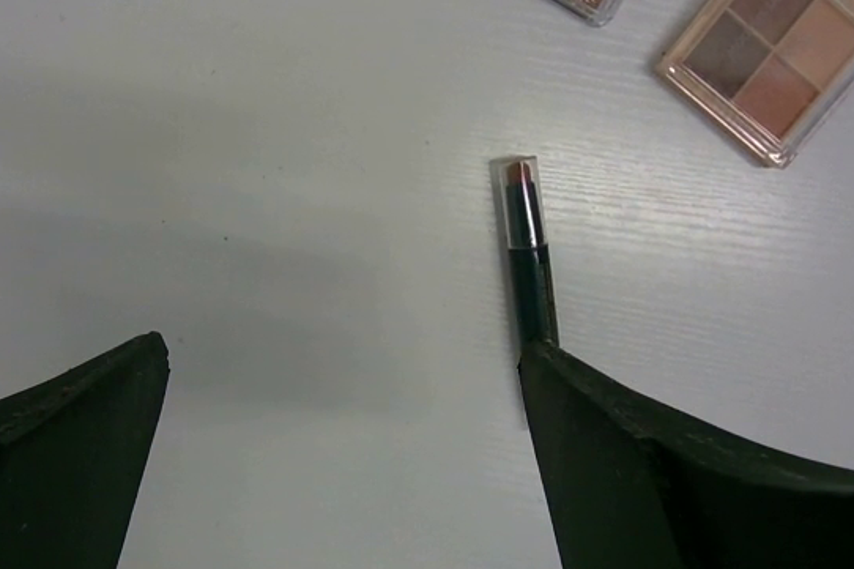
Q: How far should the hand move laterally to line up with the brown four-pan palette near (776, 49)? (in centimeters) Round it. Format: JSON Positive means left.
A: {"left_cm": -17}
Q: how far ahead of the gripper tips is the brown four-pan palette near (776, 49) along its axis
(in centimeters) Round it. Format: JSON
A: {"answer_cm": 14}
